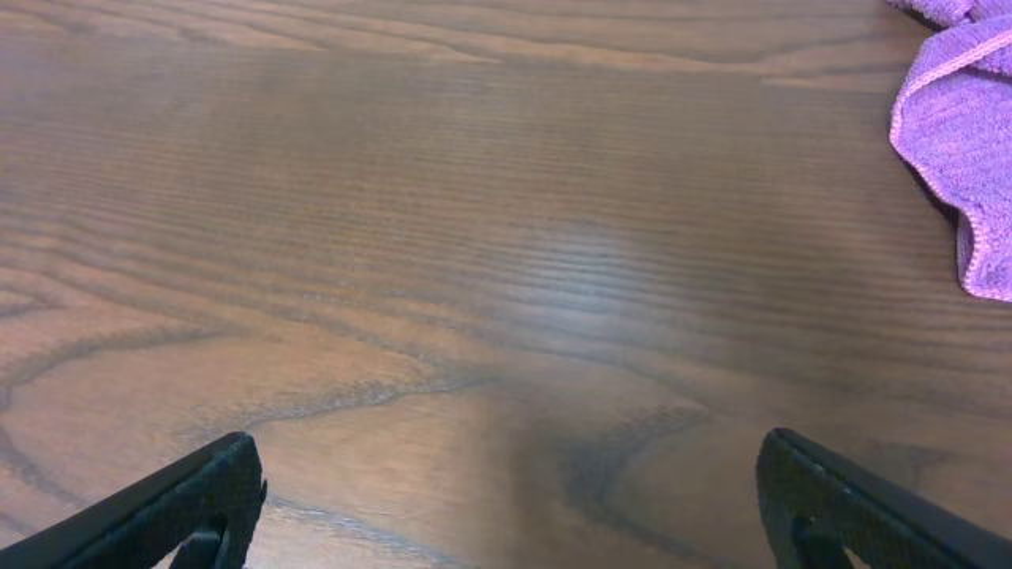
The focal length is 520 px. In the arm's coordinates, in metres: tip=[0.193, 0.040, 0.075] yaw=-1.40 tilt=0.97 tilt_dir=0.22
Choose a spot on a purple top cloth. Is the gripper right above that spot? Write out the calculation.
Purple top cloth: pixel (951, 135)
Spot straight below the gripper: (519, 523)
Offset right in the image: about 0.193 m
Offset up in the image: about 0.154 m
Image right, in the arm's axes = (cos(yaw), sin(yaw)) = (cos(-1.40), sin(-1.40)) = (0.170, -0.985)
Image up, in the arm's axes = (-sin(yaw), cos(yaw)) = (0.985, 0.170)
Move = offset right * image right + offset up * image up = 0.193 * (0.170, -0.985) + 0.154 * (0.985, 0.170) = (0.184, -0.164) m
Goal = tip + move = (0.193, 0.040) + (0.184, -0.164) = (0.377, -0.124) m
Distance to move = sqrt(0.184^2 + (-0.164)^2) = 0.246 m
Lined up (within 0.02 m)? 0.246 >= 0.02, so no
